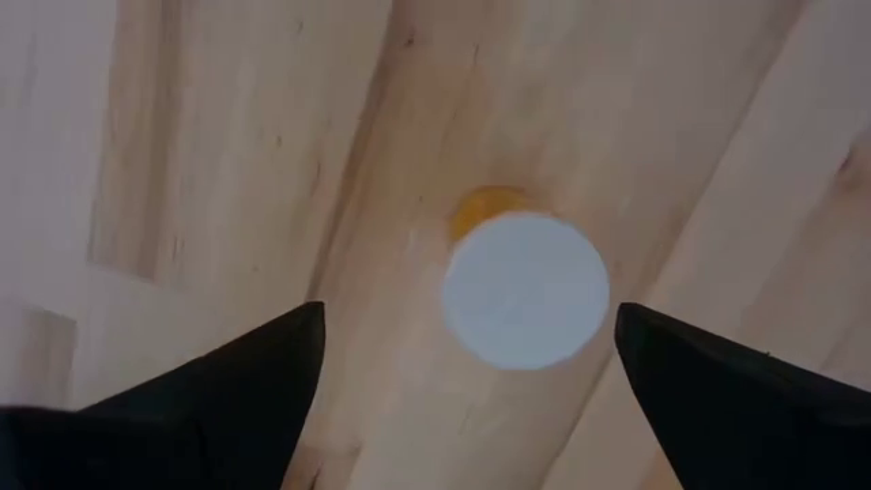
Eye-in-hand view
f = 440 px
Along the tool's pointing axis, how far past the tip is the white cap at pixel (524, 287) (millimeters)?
11 millimeters
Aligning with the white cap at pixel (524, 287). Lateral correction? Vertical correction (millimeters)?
13 millimeters right; 5 millimeters up
